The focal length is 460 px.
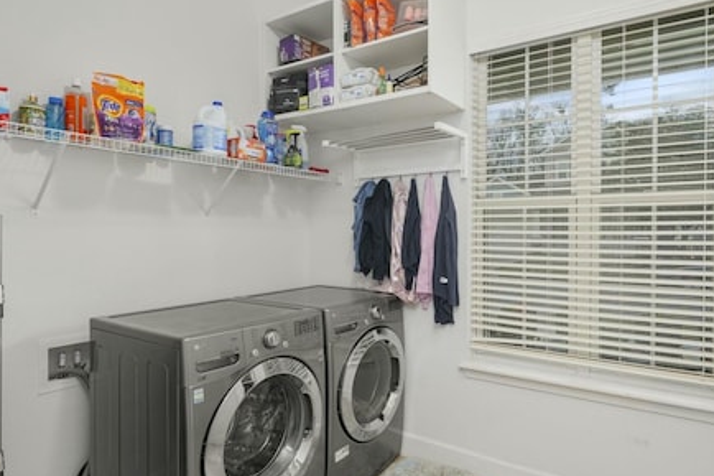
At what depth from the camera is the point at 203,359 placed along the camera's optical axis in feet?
5.09

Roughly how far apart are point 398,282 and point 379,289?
18 cm

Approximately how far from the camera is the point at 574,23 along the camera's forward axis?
1933 millimetres

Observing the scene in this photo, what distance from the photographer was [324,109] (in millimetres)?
2403

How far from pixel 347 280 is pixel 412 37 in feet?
4.57

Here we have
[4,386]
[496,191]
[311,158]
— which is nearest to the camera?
[4,386]

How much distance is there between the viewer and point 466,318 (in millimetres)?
2305

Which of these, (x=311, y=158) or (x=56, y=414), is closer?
(x=56, y=414)

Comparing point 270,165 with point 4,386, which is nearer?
point 4,386

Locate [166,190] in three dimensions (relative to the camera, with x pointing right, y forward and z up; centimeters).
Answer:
(-86, 229, 22)

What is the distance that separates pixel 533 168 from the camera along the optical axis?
6.94 ft

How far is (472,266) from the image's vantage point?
2.30 m

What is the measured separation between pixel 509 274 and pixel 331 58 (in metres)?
1.47

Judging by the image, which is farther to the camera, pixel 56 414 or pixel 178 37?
pixel 178 37

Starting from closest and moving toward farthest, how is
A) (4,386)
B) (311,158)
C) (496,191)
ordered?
1. (4,386)
2. (496,191)
3. (311,158)

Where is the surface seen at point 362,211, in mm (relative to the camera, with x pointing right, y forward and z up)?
(50, 2578, 146)

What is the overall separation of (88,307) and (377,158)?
1528 mm

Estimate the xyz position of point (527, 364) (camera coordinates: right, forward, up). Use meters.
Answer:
(0.84, 2.13, -0.62)

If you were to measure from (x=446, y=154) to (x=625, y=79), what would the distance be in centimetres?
89

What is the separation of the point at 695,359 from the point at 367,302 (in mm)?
1431

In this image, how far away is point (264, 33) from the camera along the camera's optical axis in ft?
8.92

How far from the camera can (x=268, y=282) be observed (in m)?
2.73

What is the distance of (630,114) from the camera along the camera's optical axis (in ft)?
5.99
